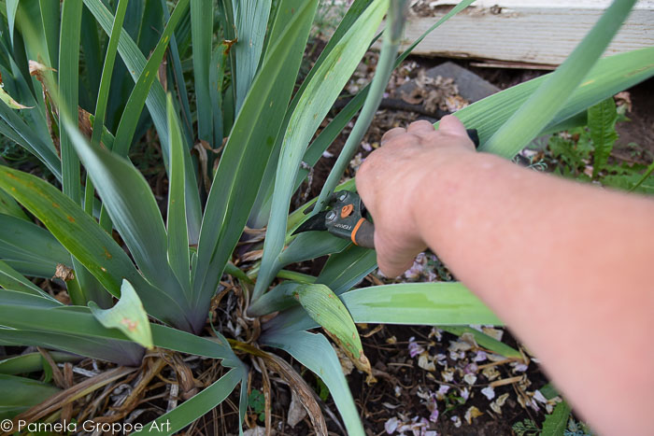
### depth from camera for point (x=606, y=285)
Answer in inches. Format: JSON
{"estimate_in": 11.5}

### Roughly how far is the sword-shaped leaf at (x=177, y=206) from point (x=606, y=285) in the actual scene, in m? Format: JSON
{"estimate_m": 0.347}

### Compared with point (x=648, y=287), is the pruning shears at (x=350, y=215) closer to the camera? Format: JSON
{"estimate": false}

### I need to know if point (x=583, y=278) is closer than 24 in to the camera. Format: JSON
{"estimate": true}

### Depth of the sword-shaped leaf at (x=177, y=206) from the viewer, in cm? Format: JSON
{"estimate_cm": 48.3}

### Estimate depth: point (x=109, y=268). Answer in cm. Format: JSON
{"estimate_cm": 49.8}

